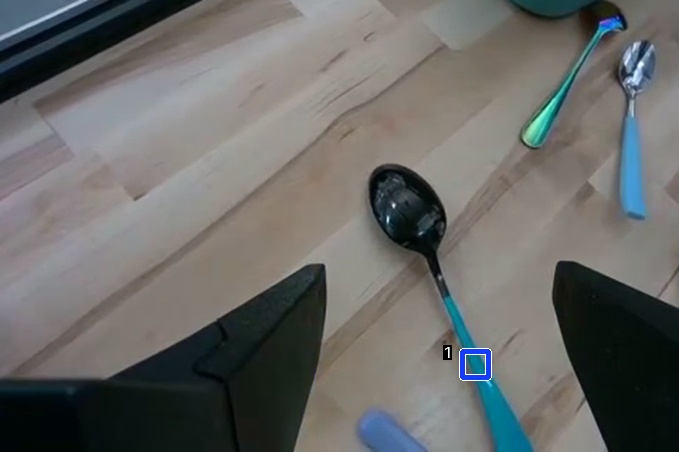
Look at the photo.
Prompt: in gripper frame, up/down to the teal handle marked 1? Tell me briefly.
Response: A correction of 12.0 cm down.

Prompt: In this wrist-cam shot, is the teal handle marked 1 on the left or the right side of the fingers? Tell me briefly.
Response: Right, as far as I can tell.

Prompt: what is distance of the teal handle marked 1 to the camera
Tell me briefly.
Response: About 25.9 cm.

